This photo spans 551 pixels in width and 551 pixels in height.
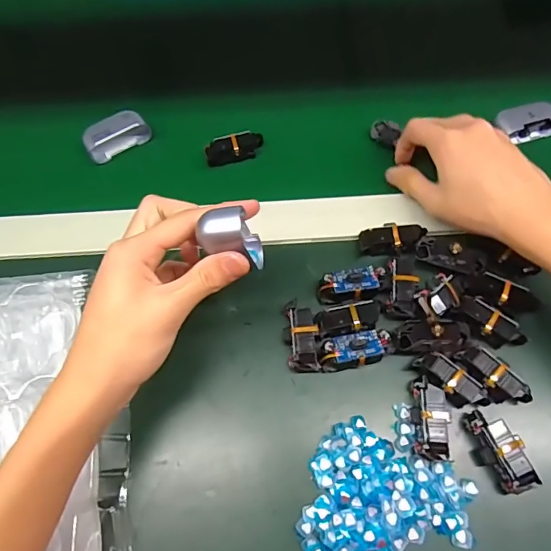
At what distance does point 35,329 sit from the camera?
339 millimetres

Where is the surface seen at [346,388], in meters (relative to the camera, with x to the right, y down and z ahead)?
(0.052, 0.083, 0.324)

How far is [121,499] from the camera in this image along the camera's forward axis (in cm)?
29.2

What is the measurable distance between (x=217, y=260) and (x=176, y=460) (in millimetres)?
150

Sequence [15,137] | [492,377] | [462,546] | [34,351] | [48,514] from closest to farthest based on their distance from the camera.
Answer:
[48,514]
[462,546]
[492,377]
[34,351]
[15,137]

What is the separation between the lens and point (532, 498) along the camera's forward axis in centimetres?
29.2

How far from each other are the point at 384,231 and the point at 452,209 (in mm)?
53

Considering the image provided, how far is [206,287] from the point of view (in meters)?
0.259

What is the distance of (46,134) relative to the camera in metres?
0.807

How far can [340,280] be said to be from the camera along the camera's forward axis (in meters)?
0.336

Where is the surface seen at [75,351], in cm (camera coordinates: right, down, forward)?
(-11.1, 4.3, 24.5)

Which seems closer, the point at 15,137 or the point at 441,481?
the point at 441,481

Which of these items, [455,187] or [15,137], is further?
[15,137]

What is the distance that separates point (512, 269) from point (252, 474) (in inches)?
10.28

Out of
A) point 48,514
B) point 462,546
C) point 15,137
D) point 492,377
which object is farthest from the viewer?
point 15,137

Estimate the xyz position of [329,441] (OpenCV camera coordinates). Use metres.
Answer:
(0.037, 0.114, 0.303)

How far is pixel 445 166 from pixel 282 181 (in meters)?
0.587

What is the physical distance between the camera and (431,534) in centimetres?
28.0

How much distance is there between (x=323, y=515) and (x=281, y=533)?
0.098 feet

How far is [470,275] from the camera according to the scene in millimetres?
344

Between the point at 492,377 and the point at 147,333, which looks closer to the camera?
the point at 147,333

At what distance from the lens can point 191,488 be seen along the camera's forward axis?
0.983 feet

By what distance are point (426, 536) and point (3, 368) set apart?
0.318m
